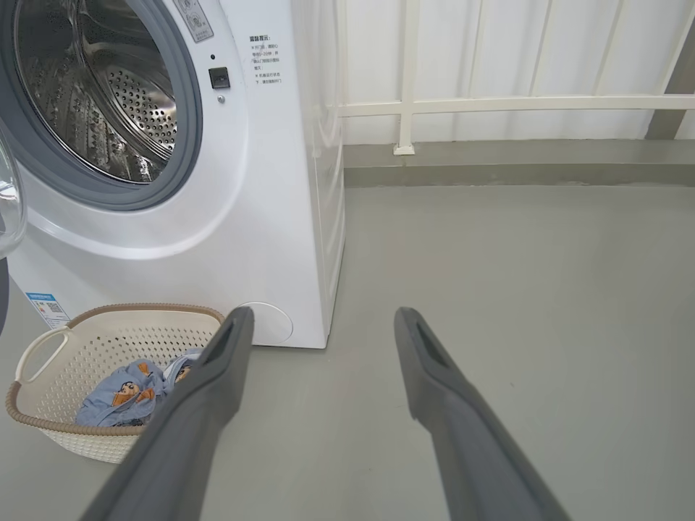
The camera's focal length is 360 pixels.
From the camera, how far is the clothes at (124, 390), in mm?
491 mm
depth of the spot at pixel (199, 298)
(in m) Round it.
0.56 m
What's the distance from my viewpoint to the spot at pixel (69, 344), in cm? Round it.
51 cm
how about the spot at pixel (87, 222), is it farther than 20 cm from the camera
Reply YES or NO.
YES
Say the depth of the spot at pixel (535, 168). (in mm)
1122 mm
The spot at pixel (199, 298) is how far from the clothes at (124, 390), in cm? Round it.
17 cm
